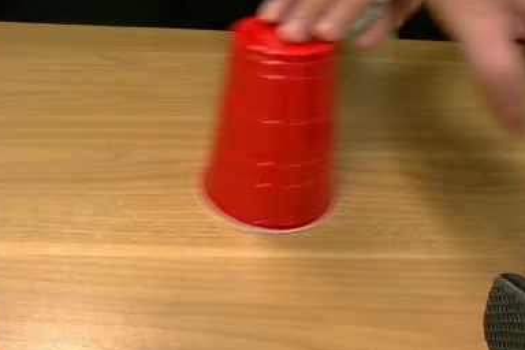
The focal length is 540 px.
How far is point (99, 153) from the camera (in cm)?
39.4
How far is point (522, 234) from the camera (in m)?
0.347
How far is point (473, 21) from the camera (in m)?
0.250
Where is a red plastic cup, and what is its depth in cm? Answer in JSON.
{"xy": [268, 179], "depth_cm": 32.2}
